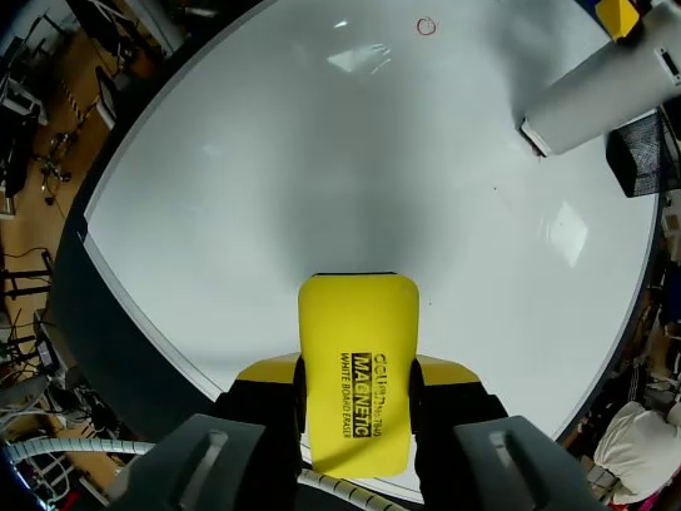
measured depth of the surface at column 465, row 199: 17.8 cm
measured depth of the surface at column 527, row 72: 17.3 cm
measured depth of the surface at column 517, row 358: 18.1 cm
measured depth of the surface at column 448, row 335: 18.0 cm
measured depth of the surface at column 293, row 308: 17.9 cm
measured depth of the surface at column 530, row 177: 17.7 cm
